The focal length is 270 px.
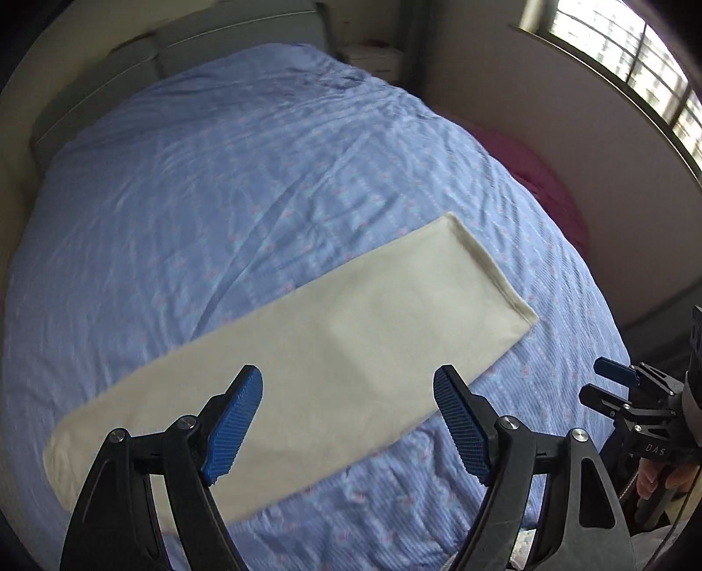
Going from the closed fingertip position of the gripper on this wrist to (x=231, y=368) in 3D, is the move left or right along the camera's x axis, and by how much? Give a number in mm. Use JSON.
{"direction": "left", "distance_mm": 153}

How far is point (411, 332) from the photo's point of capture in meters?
0.36

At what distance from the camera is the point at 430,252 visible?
16.10 inches

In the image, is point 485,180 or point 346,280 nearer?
point 346,280

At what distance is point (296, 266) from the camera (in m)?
0.39

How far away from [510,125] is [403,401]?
147.0cm

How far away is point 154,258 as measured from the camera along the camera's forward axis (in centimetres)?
38.5

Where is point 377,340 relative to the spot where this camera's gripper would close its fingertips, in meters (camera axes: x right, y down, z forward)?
(0.040, 0.021, 0.221)

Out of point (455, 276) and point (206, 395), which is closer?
point (206, 395)

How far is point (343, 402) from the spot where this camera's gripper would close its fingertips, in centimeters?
21.4

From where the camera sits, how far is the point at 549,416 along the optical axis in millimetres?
311

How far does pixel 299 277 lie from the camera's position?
0.39 meters

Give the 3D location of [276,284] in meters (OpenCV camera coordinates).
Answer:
(-0.101, -0.019, 0.380)

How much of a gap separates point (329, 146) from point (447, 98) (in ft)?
4.41

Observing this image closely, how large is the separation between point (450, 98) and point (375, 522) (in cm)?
189.6

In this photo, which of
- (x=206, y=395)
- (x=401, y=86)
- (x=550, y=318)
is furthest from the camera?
(x=401, y=86)

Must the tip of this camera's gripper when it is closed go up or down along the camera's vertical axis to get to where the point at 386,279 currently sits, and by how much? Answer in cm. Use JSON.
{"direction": "up", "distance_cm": 6.2}

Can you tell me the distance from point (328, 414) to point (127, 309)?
0.37m

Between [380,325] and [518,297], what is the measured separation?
25.0 centimetres

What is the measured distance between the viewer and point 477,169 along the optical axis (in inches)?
20.60

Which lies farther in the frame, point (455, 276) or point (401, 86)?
point (401, 86)

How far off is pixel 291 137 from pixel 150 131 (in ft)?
1.81

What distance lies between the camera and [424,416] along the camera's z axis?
12.49 inches

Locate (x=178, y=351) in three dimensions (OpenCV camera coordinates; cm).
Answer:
(-24.3, 7.7, 32.9)

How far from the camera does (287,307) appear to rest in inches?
14.40

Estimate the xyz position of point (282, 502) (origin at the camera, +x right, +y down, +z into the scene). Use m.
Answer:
(-0.083, 0.261, 0.266)

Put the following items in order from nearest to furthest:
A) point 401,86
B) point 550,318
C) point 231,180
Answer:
1. point 550,318
2. point 231,180
3. point 401,86
